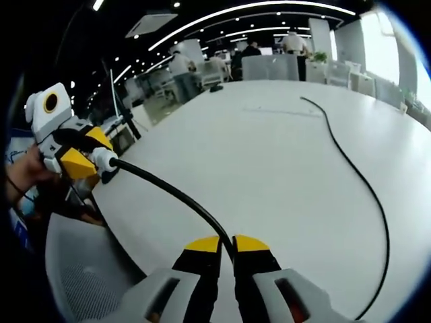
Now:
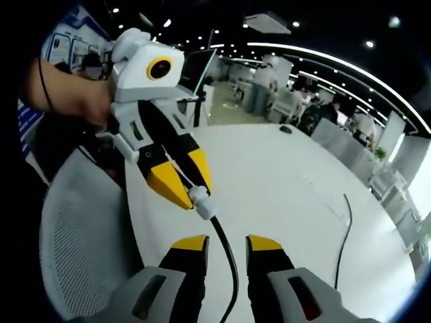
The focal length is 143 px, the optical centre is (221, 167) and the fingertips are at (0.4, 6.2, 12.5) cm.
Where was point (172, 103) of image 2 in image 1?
[74, 118]
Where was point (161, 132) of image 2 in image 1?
[68, 138]
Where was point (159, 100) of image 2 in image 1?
[64, 123]
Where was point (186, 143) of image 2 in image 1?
[84, 130]
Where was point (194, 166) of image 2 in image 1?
[91, 138]
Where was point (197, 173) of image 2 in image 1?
[94, 141]
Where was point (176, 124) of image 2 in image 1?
[78, 126]
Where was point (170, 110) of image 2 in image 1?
[73, 122]
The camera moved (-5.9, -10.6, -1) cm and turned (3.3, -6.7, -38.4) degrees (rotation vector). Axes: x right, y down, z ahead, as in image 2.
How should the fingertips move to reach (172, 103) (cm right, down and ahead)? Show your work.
In image 1: (74, 118)
Lens distortion: too large to triangulate
Estimated depth ≈ 14.9 cm
Right of the camera ≈ -5.8 cm
Down from the camera ≈ -7.5 cm
From the fingertips = (right, down, depth) − fingertips = (-5.8, -7.5, 14.9) − (0.4, 6.2, 12.5) = (-6.2, -13.7, 2.4) cm
Would closing now pinch that exact spot? no
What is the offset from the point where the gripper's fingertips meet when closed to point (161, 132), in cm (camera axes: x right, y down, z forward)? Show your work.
In image 1: (68, 138)
Lens distortion: too large to triangulate
Estimated depth ≈ 14.0 cm
Right of the camera ≈ -6.4 cm
Down from the camera ≈ -3.8 cm
From the fingertips = (right, down, depth) − fingertips = (-6.4, -3.8, 14.0) − (0.4, 6.2, 12.5) = (-6.8, -10.0, 1.5) cm
Would closing now pinch that exact spot? no
